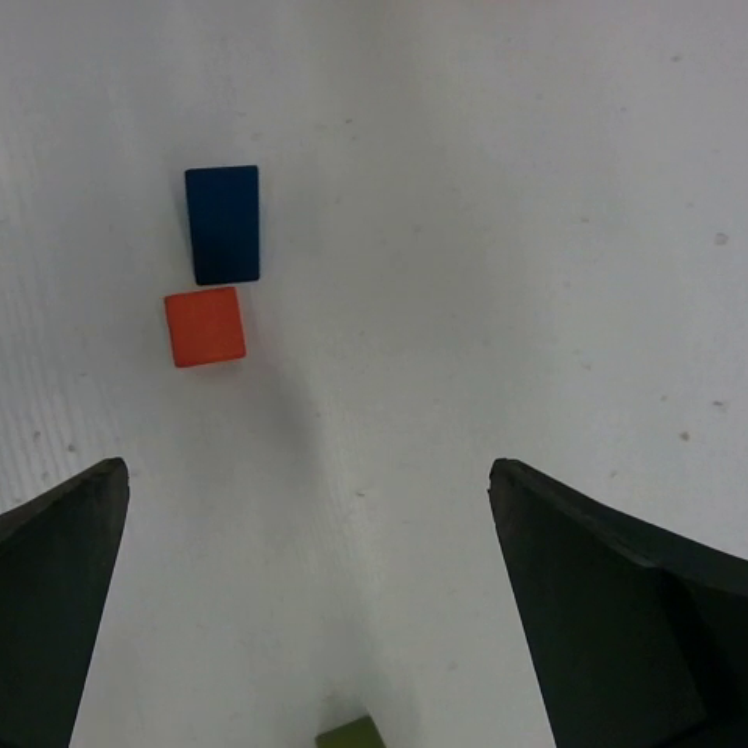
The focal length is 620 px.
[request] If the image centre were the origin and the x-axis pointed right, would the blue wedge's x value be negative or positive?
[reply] negative
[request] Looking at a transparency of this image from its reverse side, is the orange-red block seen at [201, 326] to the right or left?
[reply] right
